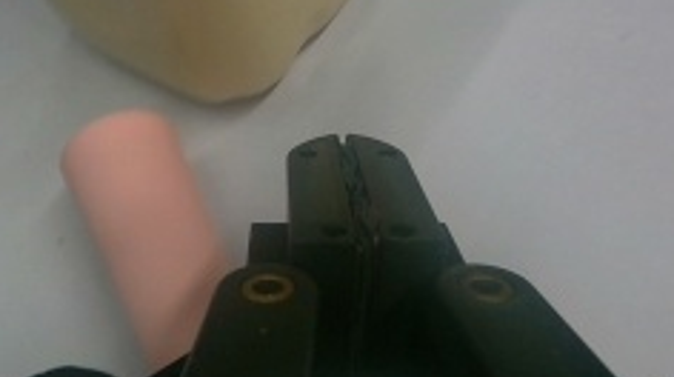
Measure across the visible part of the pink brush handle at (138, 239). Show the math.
Actual span ≈ 2.6 cm
Endpoints: (102, 256), (206, 209)
Span in the image = sqrt((206 - 102)^2 + (256 - 209)^2) = 114 px
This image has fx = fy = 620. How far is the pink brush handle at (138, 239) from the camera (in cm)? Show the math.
Depth = focal length * actual span / span in the image = 620 * 2.6 / 114 = 14.1 cm
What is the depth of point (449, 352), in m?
0.069
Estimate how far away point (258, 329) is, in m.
0.067
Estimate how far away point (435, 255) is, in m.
0.081
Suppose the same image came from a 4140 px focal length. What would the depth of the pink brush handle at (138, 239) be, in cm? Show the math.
Depth = focal length * actual span / span in the image = 4140 * 2.6 / 114 = 94.4 cm
